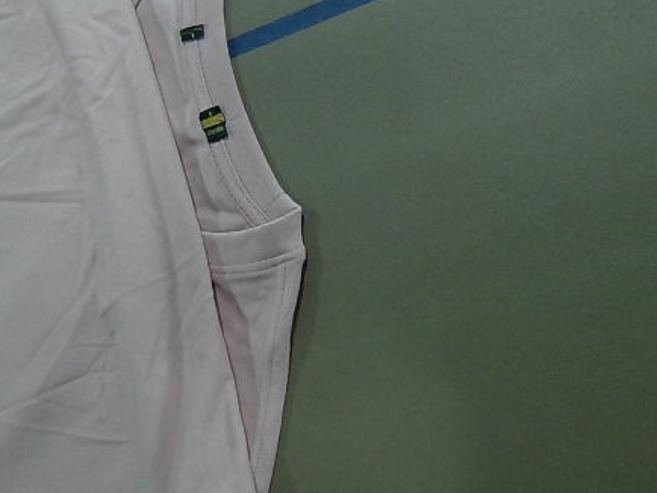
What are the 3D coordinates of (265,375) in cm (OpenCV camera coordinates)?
(-2.9, 6.0, 32.9)

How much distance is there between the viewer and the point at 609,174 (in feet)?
0.948

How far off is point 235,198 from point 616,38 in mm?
186

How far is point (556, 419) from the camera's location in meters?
0.287

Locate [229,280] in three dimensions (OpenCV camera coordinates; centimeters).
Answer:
(-4.8, 1.6, 33.9)

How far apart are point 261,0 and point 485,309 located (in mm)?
187

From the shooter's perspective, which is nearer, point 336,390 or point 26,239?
point 336,390

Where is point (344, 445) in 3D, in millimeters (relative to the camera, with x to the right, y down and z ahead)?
(7, 89, 314)

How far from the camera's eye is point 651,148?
0.934 feet

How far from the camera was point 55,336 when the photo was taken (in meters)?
0.364

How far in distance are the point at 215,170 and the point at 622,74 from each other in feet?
0.629

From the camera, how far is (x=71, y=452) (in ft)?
1.163

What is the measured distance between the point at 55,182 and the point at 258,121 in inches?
4.65

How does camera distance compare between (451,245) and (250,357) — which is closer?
(451,245)

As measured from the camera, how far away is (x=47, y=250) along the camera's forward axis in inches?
14.66

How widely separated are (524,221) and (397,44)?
0.101 metres

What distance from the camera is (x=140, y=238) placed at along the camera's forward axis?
34.4cm

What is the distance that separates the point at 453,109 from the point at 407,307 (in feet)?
0.299

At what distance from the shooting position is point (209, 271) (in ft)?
1.108

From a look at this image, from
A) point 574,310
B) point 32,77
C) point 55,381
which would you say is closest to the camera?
point 574,310

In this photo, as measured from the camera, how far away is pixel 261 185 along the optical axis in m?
0.339

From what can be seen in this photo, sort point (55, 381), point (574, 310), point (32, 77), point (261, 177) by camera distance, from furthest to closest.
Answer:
1. point (32, 77)
2. point (55, 381)
3. point (261, 177)
4. point (574, 310)

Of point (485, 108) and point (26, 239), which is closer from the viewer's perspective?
point (485, 108)
